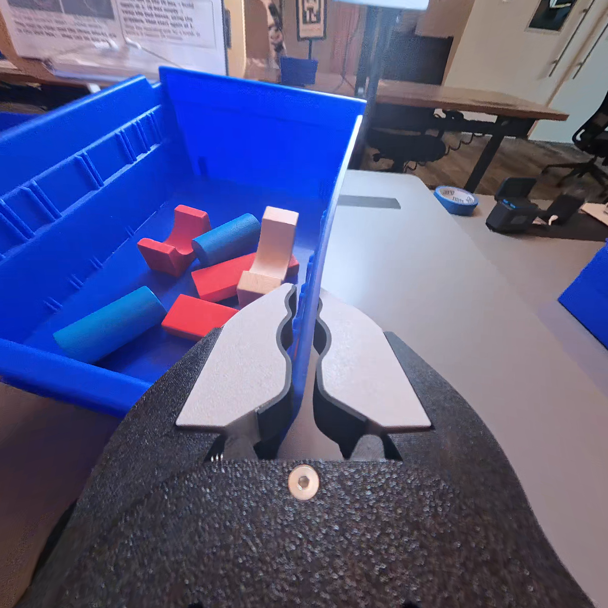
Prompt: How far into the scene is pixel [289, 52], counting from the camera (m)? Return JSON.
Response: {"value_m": 2.27}

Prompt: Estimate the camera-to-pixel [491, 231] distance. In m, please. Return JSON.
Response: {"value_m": 0.53}

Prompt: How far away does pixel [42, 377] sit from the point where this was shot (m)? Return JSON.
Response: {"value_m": 0.12}

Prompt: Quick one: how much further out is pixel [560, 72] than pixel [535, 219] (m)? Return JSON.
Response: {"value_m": 3.00}

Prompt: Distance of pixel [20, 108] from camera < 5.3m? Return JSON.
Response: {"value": true}

